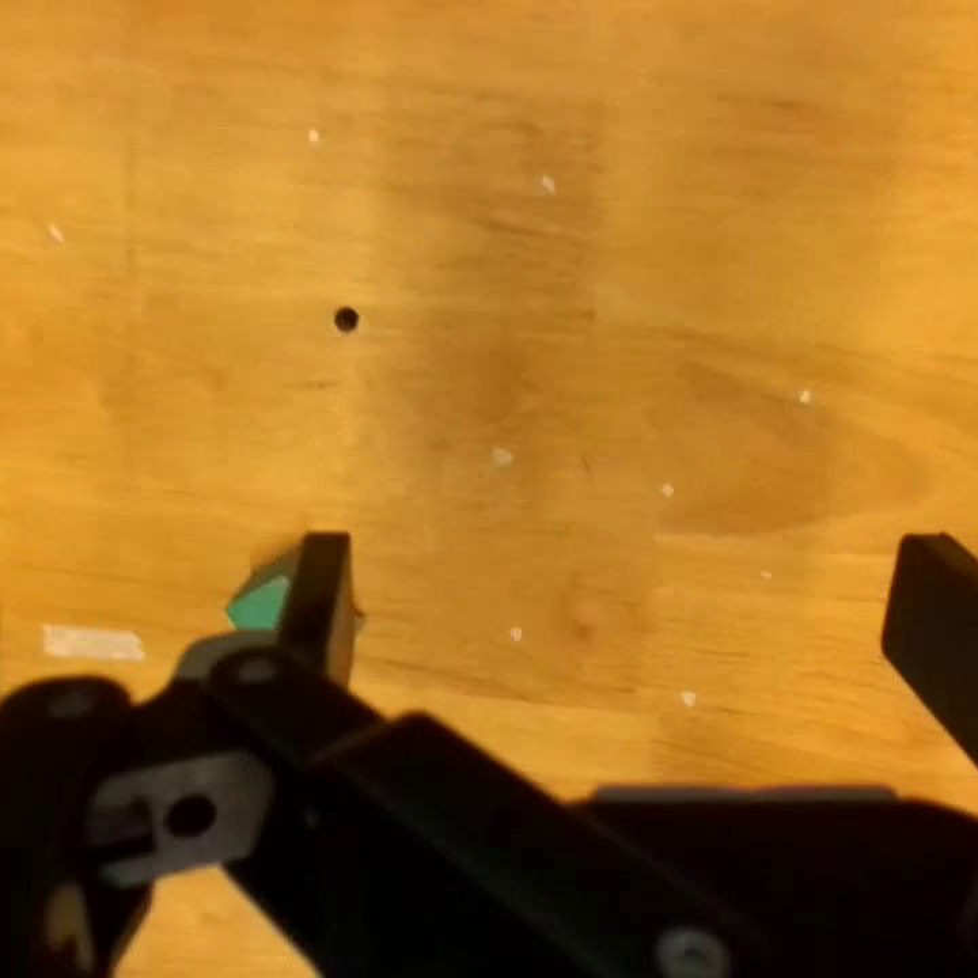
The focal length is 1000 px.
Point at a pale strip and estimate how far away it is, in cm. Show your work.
Location: (93, 641)
Opposite edges: (41, 640), (142, 648)
Size in pixels = √((142 − 41)² + (648 − 640)²) = 101 px
True size ≈ 4.1 cm
Depth = focal length × true size / size in pixels = 1000 × 4.1 / 101 = 40.6 cm
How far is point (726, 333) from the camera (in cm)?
35.2
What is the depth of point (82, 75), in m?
0.35
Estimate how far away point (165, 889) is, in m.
0.42
